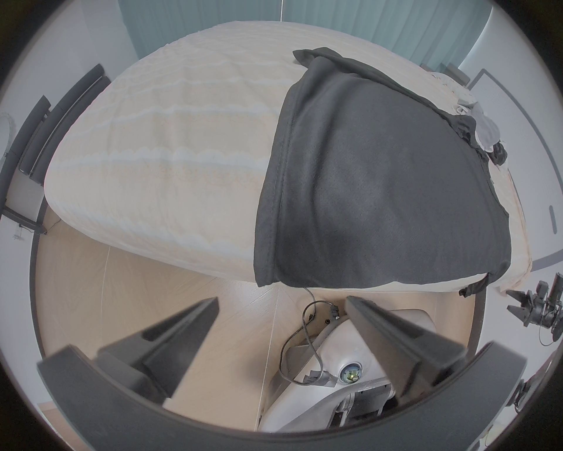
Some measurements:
> Which is the more distant of point (345, 97) and point (143, 203)? Reply in plain English.
It's point (345, 97).
> Which is the more distant of point (210, 214) and point (300, 129)? Reply in plain English.
It's point (300, 129).
> Estimate the distance between the camera and point (189, 197). Reply in plain English.
I'd say 110 mm.
> Could you work out the distance between point (143, 203) and point (210, 214)? Reply in plain English.
About 72 mm apart.
> How much distance separates the camera from point (325, 154)? Reply in plain English.
About 128 mm from the camera.
> Could you estimate how far point (382, 230) is from the camera? Reply in plain English.
About 126 mm from the camera.
> How far are point (300, 129) and point (382, 230) from each other? Reply in plain English.
My estimate is 123 mm.
